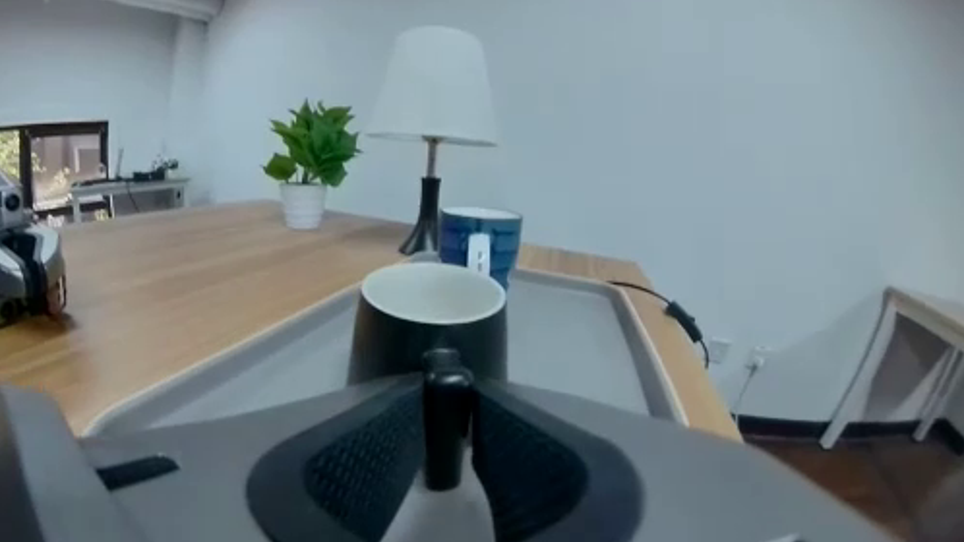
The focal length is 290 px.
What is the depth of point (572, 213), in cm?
103.0
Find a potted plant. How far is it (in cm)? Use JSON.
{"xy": [318, 140], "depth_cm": 55.2}
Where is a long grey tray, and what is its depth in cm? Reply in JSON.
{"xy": [575, 335], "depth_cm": 24.3}
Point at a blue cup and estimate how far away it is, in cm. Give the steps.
Location: (481, 239)
Opposite edges: (439, 242), (518, 250)
Span in pixels = √((518 − 439)² + (250 − 242)²) = 79 px
True span ≈ 6.9 cm
Distance = focal length × true span / span in pixels = 290 × 6.9 / 79 = 25.3 cm
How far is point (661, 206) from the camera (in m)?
0.88
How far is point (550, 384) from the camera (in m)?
0.18
